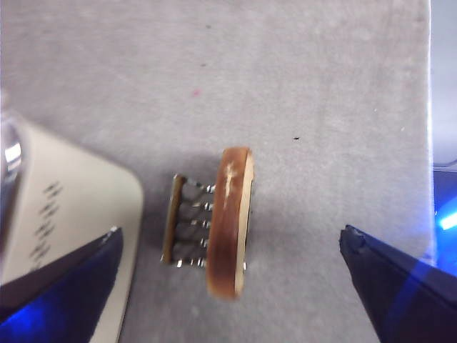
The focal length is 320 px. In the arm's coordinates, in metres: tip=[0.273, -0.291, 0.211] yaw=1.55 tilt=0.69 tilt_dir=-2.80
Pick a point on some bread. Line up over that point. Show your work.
Bread: pixel (230, 221)
Spot straight below the gripper: (292, 252)
Offset right in the image ~ -0.020 m
Offset up in the image ~ 0.014 m
Image right, in the arm's axes = (cos(yaw), sin(yaw)) = (cos(1.55), sin(1.55)) = (0.021, 1.000)
Image up, in the arm's axes = (-sin(yaw), cos(yaw)) = (-1.000, 0.021)
Move = offset right * image right + offset up * image up = -0.020 * (0.021, 1.000) + 0.014 * (-1.000, 0.021) = (-0.014, -0.020) m
New position = tip + move = (0.273, -0.291) + (-0.014, -0.020) = (0.259, -0.311) m
Distance to move = sqrt((-0.014)**2 + (-0.020)**2) = 0.024 m
Lined up to begin with (within 0.02 m)? 0.024 >= 0.02, so no
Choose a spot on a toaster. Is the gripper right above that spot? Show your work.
Toaster: pixel (64, 214)
Spot straight below the gripper: (292, 252)
Offset right in the image ~ -0.146 m
Offset up in the image ~ 0.025 m
Image right, in the arm's axes = (cos(yaw), sin(yaw)) = (cos(1.55), sin(1.55)) = (0.021, 1.000)
Image up, in the arm's axes = (-sin(yaw), cos(yaw)) = (-1.000, 0.021)
Move = offset right * image right + offset up * image up = -0.146 * (0.021, 1.000) + 0.025 * (-1.000, 0.021) = (-0.028, -0.145) m
New position = tip + move = (0.273, -0.291) + (-0.028, -0.145) = (0.245, -0.436) m
Distance to move = sqrt((-0.028)**2 + (-0.145)**2) = 0.148 m
Lined up (within 0.02 m)? 0.148 >= 0.02, so no
